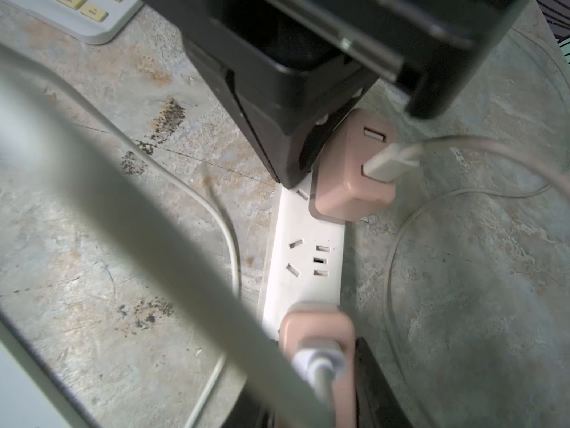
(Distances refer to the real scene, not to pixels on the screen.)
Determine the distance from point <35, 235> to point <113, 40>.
Straight line: 12.7 centimetres.

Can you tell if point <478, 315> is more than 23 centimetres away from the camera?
No

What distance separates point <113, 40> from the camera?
About 18.0 centimetres from the camera.

